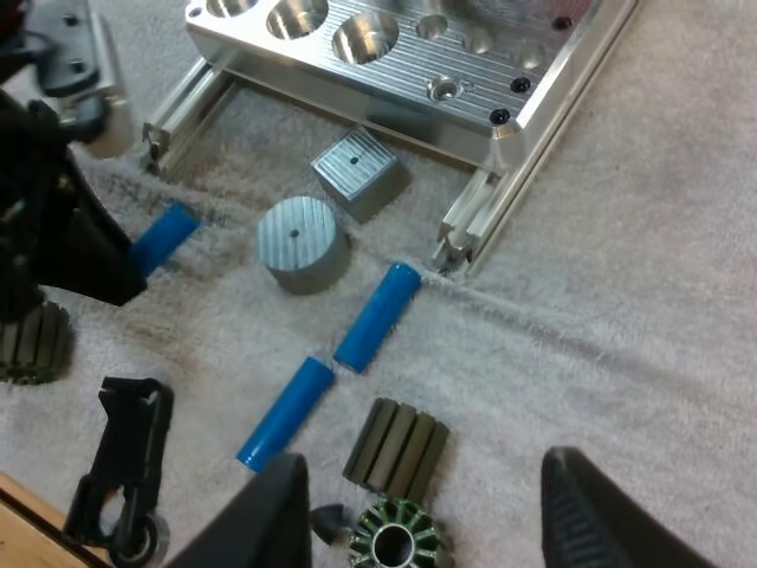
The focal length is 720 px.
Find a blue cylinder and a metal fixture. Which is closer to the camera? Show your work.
Blue cylinder: pixel (277, 428), depth ≈ 37.2 cm
Metal fixture: pixel (395, 535), depth ≈ 31.3 cm
Compare the depths: 31.3 < 37.2
Closer: metal fixture
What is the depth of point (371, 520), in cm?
31.6
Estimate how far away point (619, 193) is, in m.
0.403
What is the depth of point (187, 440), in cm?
39.6
